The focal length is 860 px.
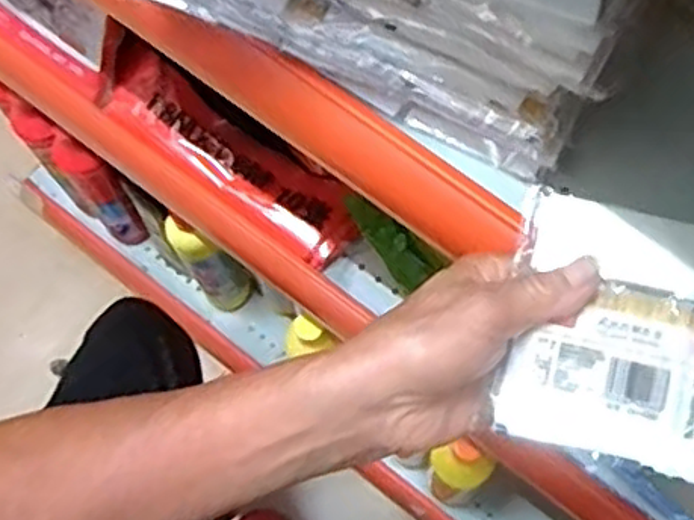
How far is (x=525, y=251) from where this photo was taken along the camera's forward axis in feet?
1.18

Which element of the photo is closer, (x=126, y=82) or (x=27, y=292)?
(x=126, y=82)

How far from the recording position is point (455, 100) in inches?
14.59

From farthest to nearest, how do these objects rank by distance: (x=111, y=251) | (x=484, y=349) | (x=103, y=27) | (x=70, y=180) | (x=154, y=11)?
1. (x=111, y=251)
2. (x=70, y=180)
3. (x=103, y=27)
4. (x=154, y=11)
5. (x=484, y=349)

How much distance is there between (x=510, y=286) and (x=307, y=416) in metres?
0.10

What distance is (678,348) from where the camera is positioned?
0.34m

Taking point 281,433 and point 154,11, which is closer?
point 281,433

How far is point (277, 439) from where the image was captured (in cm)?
34.0

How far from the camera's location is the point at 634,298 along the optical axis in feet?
1.14

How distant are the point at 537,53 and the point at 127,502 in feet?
0.77

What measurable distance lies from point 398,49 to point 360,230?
315 millimetres

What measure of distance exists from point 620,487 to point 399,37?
39.3cm

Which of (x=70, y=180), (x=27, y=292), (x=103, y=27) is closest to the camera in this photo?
(x=103, y=27)

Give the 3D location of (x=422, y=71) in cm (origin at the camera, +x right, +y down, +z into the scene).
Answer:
(3.2, -8.0, 36.4)

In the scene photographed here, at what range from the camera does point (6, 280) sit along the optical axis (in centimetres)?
133.1

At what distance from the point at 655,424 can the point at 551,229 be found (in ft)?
0.30

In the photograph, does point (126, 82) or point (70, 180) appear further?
point (70, 180)

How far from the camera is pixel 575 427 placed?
337 mm

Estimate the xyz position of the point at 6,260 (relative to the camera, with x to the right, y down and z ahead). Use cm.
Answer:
(-50.4, 0.2, 132.8)

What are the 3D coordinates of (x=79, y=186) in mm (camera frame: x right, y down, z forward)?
(-293, -80, 976)

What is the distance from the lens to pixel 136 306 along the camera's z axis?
0.79 meters

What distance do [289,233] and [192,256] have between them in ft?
0.81

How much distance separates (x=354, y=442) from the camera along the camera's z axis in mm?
341
